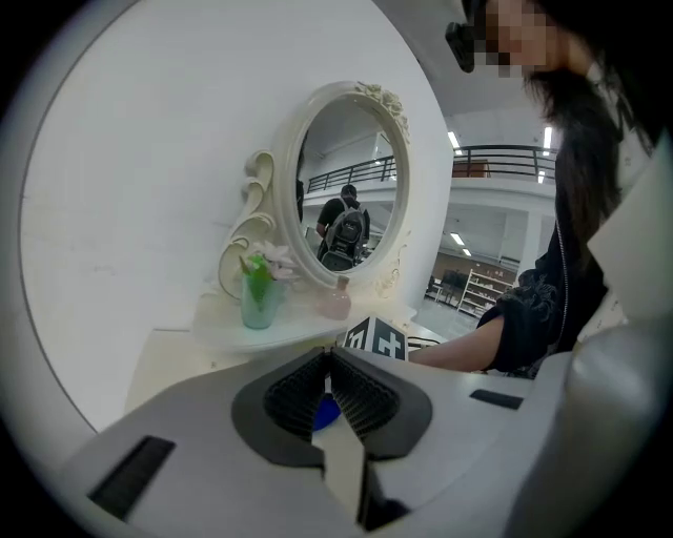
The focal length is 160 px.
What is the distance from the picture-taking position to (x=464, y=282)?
13.310ft

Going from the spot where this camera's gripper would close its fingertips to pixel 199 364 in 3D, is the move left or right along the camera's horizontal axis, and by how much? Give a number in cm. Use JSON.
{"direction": "left", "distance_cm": 23.0}

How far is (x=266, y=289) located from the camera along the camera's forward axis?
0.828 feet

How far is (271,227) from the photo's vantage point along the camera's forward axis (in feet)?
1.024

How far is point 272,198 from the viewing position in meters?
0.295

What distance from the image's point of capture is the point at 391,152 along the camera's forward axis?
0.508 meters

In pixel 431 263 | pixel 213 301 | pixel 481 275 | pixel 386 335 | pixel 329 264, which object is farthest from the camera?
pixel 481 275

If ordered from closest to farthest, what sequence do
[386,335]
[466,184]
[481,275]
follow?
[386,335], [466,184], [481,275]

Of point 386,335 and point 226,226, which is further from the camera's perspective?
point 226,226

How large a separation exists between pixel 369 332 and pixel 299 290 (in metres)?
0.261

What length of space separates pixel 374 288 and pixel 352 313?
0.192 meters

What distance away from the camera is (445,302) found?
4360 millimetres

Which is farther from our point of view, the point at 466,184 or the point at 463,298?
the point at 463,298

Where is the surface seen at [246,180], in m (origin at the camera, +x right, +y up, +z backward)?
(-0.169, 0.169, -0.260)

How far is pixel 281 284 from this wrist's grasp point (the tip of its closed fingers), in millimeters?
191

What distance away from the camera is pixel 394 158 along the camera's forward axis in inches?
20.60

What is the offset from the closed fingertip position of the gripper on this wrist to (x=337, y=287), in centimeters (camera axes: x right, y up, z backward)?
(-0.1, 0.2, -29.9)

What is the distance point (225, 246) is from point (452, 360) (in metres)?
0.435

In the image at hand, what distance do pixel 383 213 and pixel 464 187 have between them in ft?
9.423

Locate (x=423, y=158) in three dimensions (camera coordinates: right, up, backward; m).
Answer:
(0.411, 0.509, -0.590)

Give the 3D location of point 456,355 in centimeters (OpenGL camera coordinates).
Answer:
(18.3, -13.2, -18.4)

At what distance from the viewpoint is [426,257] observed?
2.909ft

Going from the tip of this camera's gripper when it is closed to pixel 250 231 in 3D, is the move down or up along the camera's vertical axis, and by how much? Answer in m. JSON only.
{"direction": "up", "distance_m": 0.126}

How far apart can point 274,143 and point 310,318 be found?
0.394 m

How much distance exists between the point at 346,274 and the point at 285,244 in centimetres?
23.1

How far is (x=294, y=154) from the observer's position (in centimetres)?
28.7

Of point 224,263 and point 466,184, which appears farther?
point 466,184
